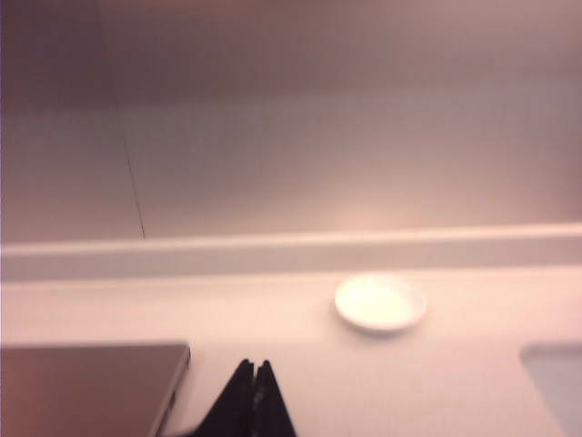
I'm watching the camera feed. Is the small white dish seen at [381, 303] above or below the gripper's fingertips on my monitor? Above.
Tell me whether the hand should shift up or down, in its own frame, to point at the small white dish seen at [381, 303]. Down.
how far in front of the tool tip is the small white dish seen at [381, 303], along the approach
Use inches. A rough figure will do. Roughly 12in.
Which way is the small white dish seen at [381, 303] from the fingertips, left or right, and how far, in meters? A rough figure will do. 0.10m to the right.
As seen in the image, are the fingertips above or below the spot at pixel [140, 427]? Above.
